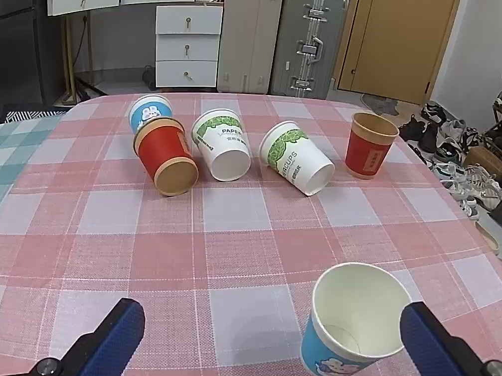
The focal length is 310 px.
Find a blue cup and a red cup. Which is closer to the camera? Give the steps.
Blue cup: at (352, 331), depth ≈ 24.0 cm
Red cup: at (368, 146), depth ≈ 41.2 cm
Comparison: 24.0 < 41.2
Answer: blue cup
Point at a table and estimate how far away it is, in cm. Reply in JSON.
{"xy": [230, 249], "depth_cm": 31.5}
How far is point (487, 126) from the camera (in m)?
1.872
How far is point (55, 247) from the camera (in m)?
0.273
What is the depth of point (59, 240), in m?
0.281
